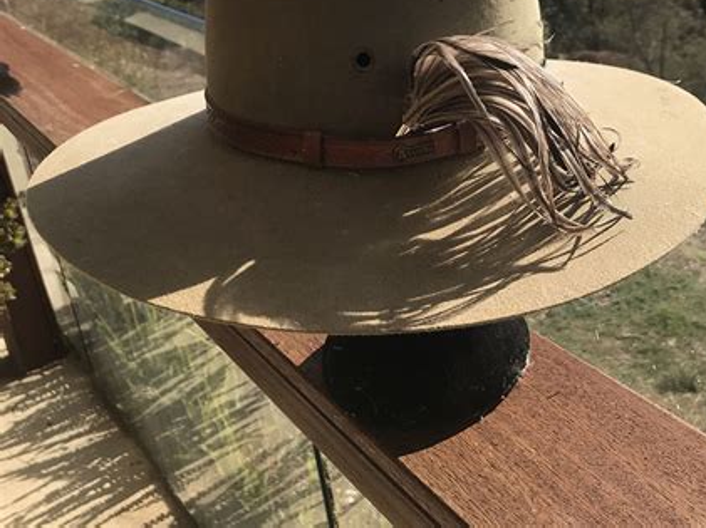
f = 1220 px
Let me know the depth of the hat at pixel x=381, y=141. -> That's 67.9 cm.
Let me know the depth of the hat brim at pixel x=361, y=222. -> That's 66.7 cm.
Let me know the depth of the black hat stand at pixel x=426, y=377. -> That's 71.3 cm.
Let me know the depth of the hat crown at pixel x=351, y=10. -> That's 66.4 cm.
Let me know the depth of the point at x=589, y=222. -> That's 64.5 cm.
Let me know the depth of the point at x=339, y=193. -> That's 67.9 cm.
